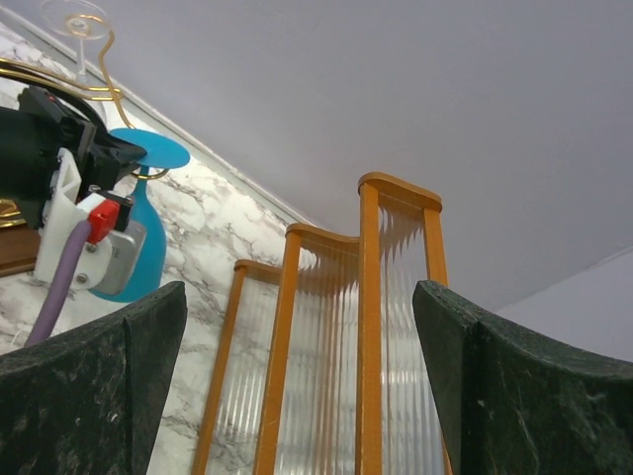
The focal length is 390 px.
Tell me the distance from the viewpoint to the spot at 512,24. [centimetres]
43.4cm

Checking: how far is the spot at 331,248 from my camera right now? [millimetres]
562mm

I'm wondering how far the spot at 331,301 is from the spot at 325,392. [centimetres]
15.4cm

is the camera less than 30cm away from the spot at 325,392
nope

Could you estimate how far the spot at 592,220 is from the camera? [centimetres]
54.2cm

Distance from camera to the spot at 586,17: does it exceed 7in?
yep

